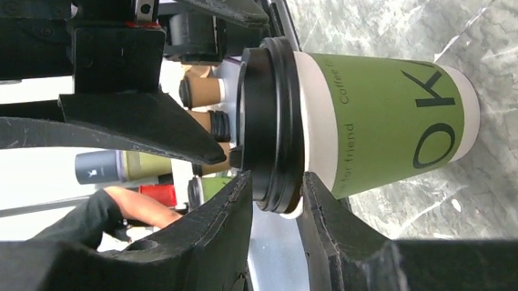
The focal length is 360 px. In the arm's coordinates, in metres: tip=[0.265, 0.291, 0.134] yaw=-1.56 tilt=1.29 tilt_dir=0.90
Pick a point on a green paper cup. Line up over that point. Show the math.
Green paper cup: pixel (383, 132)
Where the gripper would land: (329, 172)
Error right in the image ≈ 0.002 m
Error up in the image ≈ 0.016 m
Image right, in the arm's axes = (cos(yaw), sin(yaw)) = (cos(-1.56), sin(-1.56)) = (0.011, -1.000)
Image up, in the arm's axes = (-sin(yaw), cos(yaw)) = (1.000, 0.011)
Move = error right · image right + error up · image up = 0.002 · (0.011, -1.000) + 0.016 · (1.000, 0.011) = (0.016, -0.002) m
Target = tip + move = (0.265, 0.291) + (0.016, -0.002) = (0.281, 0.289) m
Distance to move = √(0.016² + (-0.002)²) = 0.016 m
Lined up already (within 0.02 m)? 0.016 < 0.02, so yes
